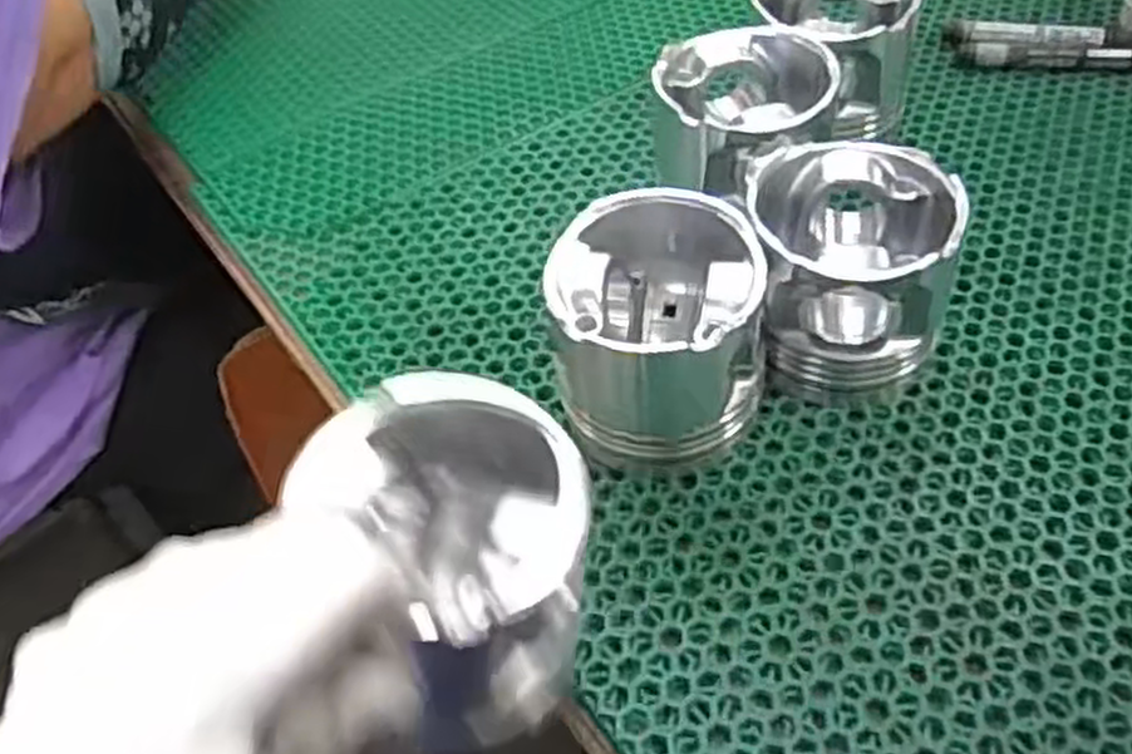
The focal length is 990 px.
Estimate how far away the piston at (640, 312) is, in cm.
44.7
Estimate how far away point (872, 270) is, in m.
0.425
